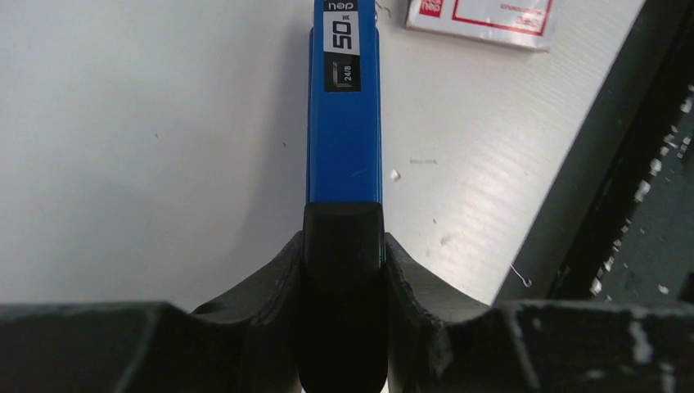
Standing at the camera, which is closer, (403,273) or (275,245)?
(403,273)

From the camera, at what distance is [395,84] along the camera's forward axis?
169 millimetres

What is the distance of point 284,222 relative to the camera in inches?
6.49

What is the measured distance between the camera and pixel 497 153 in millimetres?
171

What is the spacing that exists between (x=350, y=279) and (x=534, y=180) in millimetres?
116

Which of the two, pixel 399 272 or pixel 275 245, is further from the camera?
pixel 275 245

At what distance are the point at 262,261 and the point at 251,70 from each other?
0.09 meters

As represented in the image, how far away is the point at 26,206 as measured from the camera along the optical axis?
0.523 ft

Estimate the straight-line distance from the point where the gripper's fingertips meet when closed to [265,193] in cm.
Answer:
4.5

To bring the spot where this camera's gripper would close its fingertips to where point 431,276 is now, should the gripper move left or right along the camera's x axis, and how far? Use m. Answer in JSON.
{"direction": "right", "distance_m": 0.024}

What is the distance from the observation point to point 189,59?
0.16m

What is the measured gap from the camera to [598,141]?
0.576 ft

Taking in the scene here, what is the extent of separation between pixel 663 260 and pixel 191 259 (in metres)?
0.23

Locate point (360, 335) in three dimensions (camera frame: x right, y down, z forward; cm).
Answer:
(0.3, 4.0, 10.3)

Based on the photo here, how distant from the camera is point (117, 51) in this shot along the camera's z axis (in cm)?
16.3

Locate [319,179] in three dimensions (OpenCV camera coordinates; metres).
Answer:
(-0.010, -0.006, 0.114)

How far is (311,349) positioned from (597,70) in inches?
7.35

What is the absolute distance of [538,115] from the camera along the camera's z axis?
17.2 centimetres

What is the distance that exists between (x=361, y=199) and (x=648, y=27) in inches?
7.39

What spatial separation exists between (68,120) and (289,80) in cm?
10.3

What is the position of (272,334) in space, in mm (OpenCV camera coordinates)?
(-15, 26, 68)

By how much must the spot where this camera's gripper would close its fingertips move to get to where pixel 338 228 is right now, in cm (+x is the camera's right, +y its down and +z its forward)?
(-0.1, -0.9, -4.1)

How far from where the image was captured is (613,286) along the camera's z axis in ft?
0.56

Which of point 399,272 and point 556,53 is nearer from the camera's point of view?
point 399,272

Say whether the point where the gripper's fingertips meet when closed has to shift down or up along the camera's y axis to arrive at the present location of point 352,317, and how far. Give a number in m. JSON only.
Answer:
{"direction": "down", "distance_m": 0.017}
